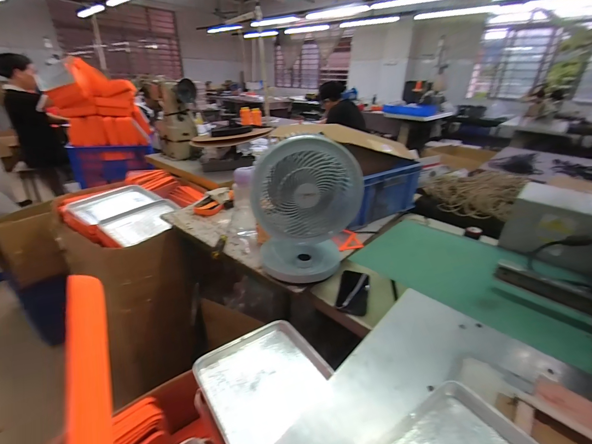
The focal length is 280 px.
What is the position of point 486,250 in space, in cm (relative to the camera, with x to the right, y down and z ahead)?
(41.9, 6.3, 62.3)

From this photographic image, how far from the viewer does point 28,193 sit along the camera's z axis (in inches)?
83.20

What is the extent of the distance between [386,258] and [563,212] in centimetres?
36.7

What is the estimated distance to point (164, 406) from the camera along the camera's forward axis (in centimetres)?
65.4

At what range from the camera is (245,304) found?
955mm

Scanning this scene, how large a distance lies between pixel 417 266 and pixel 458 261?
87 millimetres

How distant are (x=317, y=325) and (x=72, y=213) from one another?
2.873ft

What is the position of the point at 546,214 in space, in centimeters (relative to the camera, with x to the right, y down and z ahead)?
(55.1, -1.8, 62.5)

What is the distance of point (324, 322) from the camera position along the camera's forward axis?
877mm

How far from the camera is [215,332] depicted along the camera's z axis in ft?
3.480

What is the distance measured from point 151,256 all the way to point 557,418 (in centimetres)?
94.9

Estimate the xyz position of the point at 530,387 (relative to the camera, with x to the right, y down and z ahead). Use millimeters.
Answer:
(311, 219, 375)

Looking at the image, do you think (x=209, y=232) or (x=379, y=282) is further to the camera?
(x=209, y=232)

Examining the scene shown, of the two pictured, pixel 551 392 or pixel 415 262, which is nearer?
pixel 551 392

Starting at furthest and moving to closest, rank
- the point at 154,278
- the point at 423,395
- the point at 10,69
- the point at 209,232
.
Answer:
the point at 10,69 > the point at 154,278 > the point at 209,232 > the point at 423,395

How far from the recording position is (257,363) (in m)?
0.468

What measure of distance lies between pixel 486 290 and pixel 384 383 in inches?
12.83

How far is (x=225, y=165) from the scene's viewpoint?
1363mm

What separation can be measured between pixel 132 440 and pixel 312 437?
16.78 inches

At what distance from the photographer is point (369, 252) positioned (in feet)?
2.444

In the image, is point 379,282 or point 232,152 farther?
point 232,152

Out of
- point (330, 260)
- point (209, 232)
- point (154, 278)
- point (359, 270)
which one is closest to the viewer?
point (330, 260)

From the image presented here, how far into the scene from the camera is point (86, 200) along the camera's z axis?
0.985 meters
